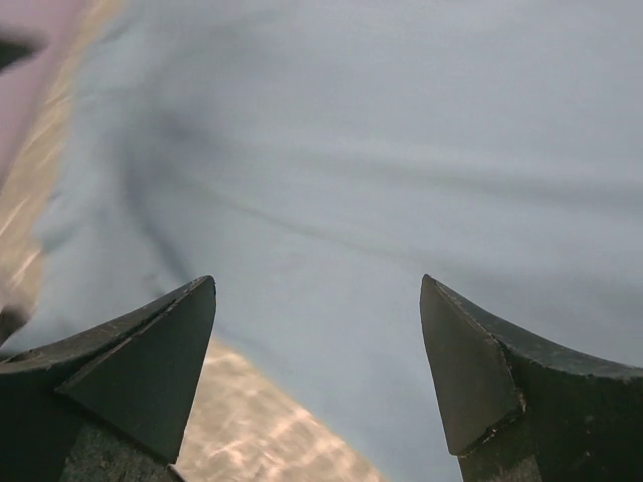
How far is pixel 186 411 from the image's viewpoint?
12.0cm

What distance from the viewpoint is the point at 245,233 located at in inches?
13.61

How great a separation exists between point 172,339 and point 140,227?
330mm

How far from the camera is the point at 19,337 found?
44.0cm

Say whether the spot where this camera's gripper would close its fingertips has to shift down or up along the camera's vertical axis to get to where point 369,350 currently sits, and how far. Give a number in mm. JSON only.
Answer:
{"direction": "down", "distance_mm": 62}

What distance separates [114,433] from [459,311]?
8.6 centimetres

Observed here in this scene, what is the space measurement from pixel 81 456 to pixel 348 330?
229 millimetres

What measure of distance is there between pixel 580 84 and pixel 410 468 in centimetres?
27.6

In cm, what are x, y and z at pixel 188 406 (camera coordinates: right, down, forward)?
(-4.4, 5.2, 12.2)

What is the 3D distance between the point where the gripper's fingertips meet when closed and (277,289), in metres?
0.179

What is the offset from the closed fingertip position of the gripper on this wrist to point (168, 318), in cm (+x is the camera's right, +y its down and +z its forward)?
(-3.8, 0.3, -4.3)

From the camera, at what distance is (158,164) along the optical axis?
40.7 cm

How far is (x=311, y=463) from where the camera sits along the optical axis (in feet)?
0.936

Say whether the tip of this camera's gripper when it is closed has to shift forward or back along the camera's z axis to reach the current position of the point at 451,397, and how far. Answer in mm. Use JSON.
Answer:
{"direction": "back", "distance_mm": 39}

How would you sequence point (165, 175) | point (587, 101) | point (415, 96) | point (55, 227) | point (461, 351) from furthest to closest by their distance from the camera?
point (55, 227), point (165, 175), point (415, 96), point (587, 101), point (461, 351)

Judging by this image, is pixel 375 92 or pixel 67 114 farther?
pixel 67 114

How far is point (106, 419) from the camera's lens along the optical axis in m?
0.078

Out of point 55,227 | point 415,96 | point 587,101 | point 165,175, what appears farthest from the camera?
point 55,227

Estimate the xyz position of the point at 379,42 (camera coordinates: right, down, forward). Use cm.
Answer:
(4.1, -16.2, 32.5)

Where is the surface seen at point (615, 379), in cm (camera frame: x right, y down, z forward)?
(3.4, 1.7, 4.7)

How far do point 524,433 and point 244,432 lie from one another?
29.0 centimetres

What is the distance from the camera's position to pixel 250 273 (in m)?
0.336

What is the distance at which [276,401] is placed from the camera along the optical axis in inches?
12.02

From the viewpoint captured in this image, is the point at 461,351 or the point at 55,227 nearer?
the point at 461,351

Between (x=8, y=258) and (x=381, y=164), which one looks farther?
(x=8, y=258)

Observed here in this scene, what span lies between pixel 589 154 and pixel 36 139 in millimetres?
618

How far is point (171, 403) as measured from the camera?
10.9 cm
